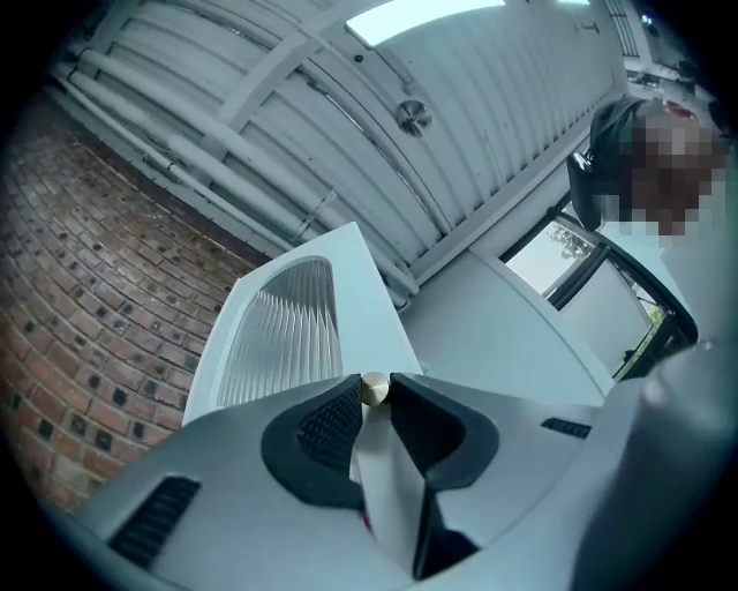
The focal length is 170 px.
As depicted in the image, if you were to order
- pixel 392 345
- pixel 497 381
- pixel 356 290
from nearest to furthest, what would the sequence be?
pixel 392 345 < pixel 356 290 < pixel 497 381

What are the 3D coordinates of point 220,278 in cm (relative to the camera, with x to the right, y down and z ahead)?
(-66.2, -5.3, 63.0)

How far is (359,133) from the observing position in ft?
3.091

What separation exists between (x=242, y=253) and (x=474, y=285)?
5.362 ft

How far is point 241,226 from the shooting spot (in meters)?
0.855

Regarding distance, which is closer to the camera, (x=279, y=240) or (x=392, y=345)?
(x=392, y=345)

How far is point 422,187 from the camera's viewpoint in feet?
4.147

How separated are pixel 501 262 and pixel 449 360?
2.891 feet

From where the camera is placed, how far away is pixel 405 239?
1570 mm

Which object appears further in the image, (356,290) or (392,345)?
(356,290)

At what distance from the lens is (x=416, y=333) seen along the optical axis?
1478 mm

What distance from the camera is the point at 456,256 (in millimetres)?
1553

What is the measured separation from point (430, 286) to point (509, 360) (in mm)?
920

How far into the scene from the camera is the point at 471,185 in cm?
130.1

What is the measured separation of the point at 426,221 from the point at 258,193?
132.5cm

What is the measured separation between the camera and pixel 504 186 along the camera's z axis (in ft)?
4.280

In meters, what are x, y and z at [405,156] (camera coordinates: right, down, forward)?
(0.258, -0.998, 1.091)
